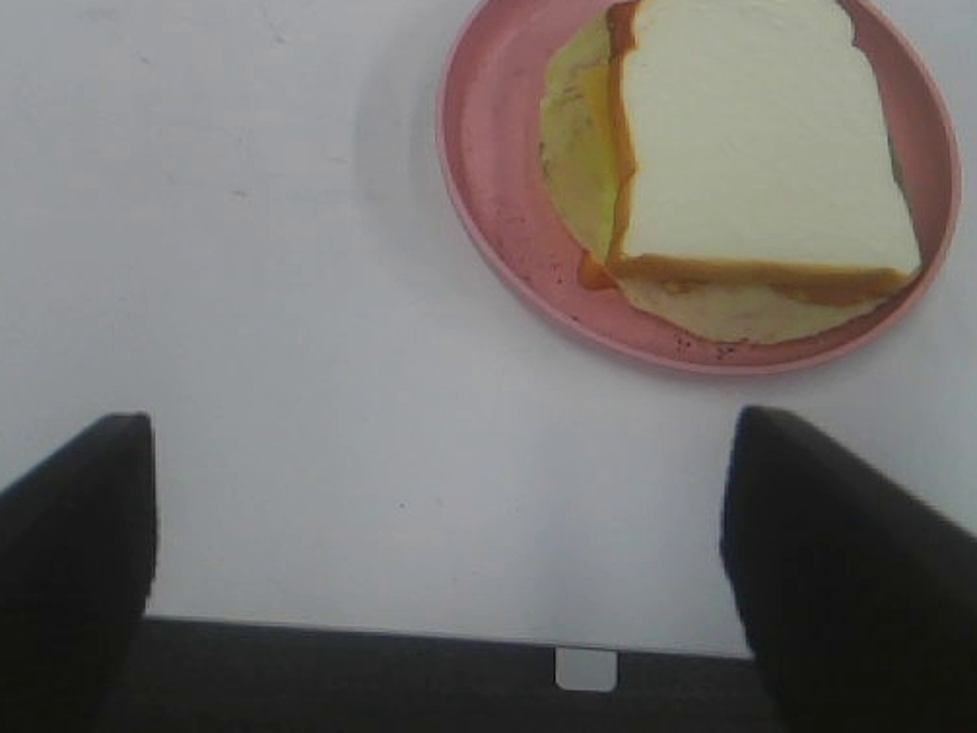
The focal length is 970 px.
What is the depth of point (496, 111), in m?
0.42
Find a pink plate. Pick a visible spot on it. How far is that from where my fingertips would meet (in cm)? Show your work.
Where the fingertips would meet: at (441, 480), depth ≈ 12.0 cm
Pink plate: at (511, 34), depth ≈ 43.2 cm
Forward = object depth - fingertip depth = 43.2 - 12.0 = 31.2 cm
Right of the fingertips ≈ 3.2 cm
Down from the fingertips ≈ -11.8 cm
Straight-line distance = sqrt(forward^2 + right^2 + down^2) = sqrt(31.2^2 + 3.2^2 + (-11.8)^2) = 33.5 cm
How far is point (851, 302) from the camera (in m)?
0.36
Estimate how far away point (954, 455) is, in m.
0.37
